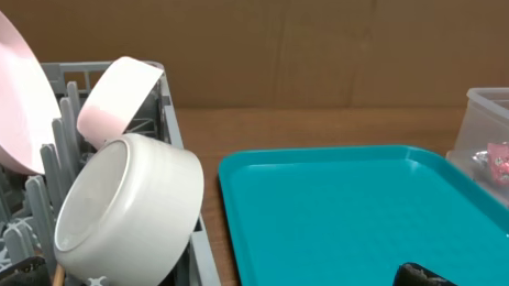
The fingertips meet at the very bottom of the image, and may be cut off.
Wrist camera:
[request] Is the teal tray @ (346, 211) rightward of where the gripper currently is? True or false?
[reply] true
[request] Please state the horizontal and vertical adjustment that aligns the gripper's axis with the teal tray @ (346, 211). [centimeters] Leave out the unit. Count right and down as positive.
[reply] (13.2, 15.7)
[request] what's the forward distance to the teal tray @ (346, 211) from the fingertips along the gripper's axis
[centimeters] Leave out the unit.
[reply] 24.7
